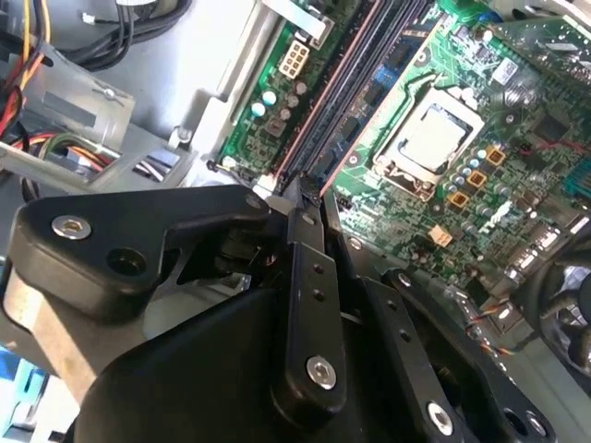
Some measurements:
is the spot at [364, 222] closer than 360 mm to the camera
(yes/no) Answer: yes
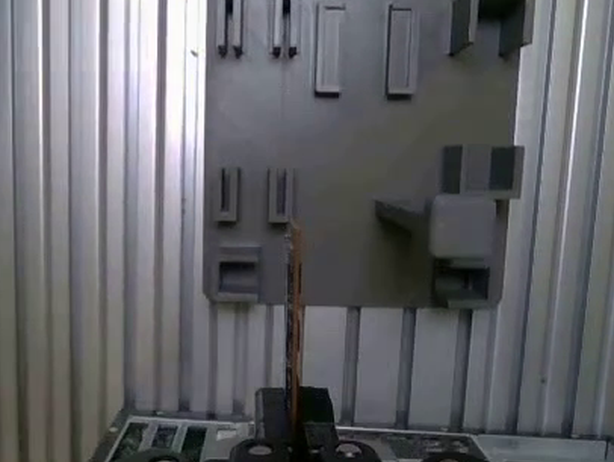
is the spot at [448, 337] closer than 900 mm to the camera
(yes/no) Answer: yes
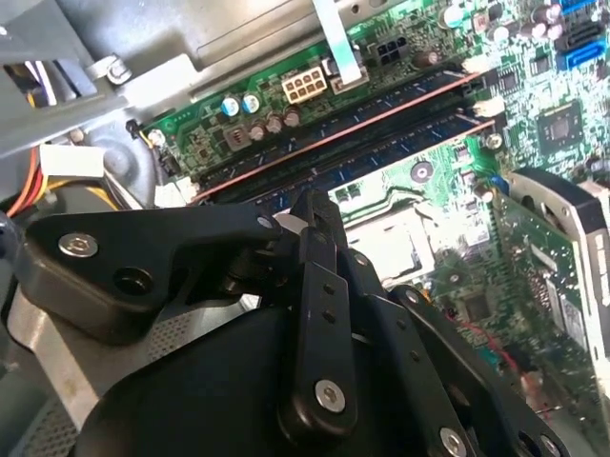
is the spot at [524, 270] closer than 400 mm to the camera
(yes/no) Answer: yes
